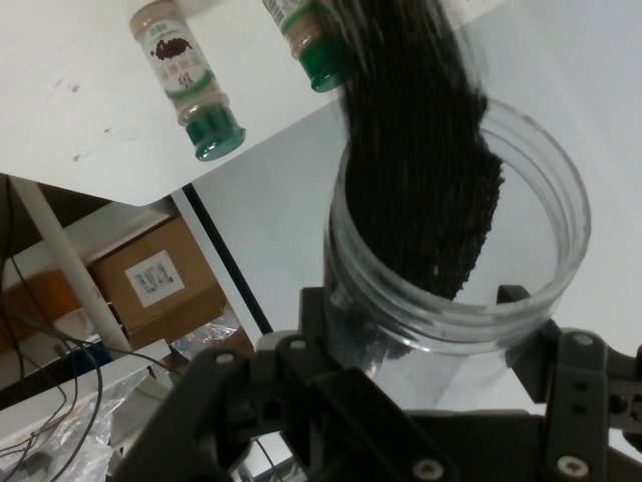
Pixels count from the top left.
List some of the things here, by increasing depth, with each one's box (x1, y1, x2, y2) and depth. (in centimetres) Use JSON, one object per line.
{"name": "spice bottle with green cap", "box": [263, 0, 342, 92], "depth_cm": 38.9}
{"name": "spice bottle with green cap", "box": [128, 0, 245, 161], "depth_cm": 39.7}
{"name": "clear plastic bag", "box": [40, 369, 148, 482], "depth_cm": 100.8}
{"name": "brown cardboard box", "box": [0, 270, 81, 352], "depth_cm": 123.6}
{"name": "brown cardboard box", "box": [92, 218, 226, 348], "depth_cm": 137.9}
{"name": "clear plastic bag", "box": [172, 305, 241, 359], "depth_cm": 137.9}

